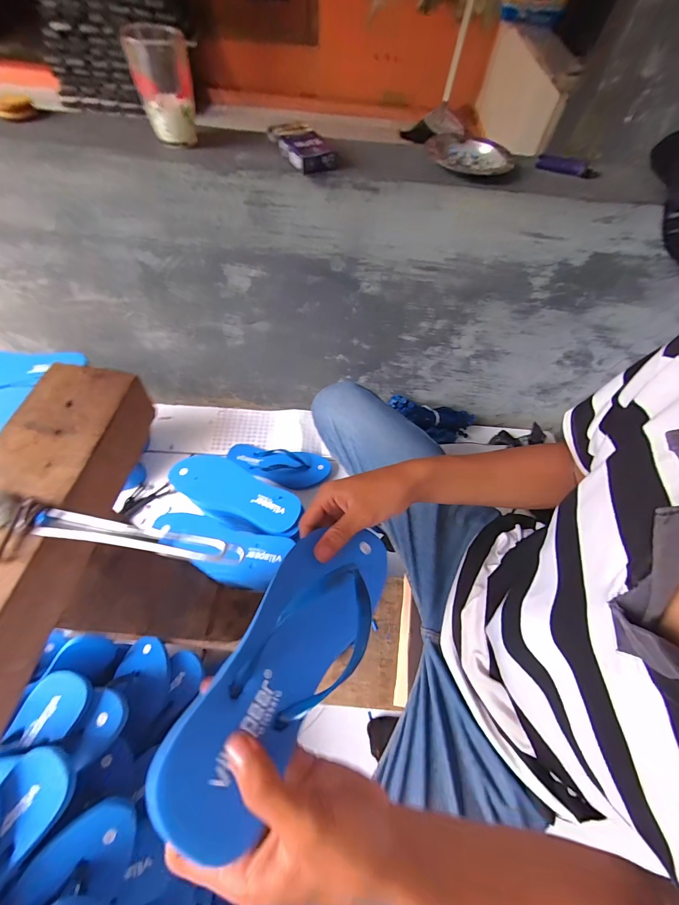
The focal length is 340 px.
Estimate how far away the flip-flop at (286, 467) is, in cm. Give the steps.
Edge pixels: (227, 457), (332, 470)
Physical size: about 24.8 cm
Size in the image = sqrt((332 - 227)^2 + (470 - 457)^2) = 106 px
Distance = focal length * physical size / size in the image = 340 * 24.8 / 106 = 79.5 cm
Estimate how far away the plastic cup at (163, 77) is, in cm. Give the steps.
Edge pixels: (153, 24), (165, 143)
Physical size: about 15.1 cm
Size in the image = sqrt((165 - 153)^2 + (143 - 24)^2) = 120 px
Distance = focal length * physical size / size in the image = 340 * 15.1 / 120 = 42.8 cm
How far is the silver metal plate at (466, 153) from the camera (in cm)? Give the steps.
Edge pixels: (427, 149), (515, 163)
Physical size: about 12.5 cm
Size in the image = sqrt((515 - 427)^2 + (163 - 149)^2) = 89 px
Distance = focal length * physical size / size in the image = 340 * 12.5 / 89 = 47.8 cm
